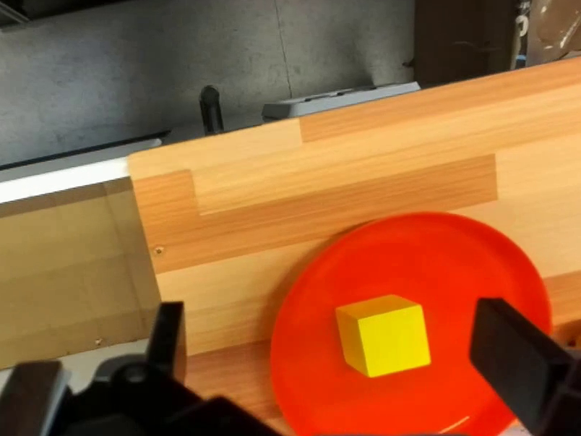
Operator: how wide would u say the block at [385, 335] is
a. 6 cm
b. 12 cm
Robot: a. 6 cm
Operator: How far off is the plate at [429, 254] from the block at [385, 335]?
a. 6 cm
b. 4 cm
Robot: a. 6 cm
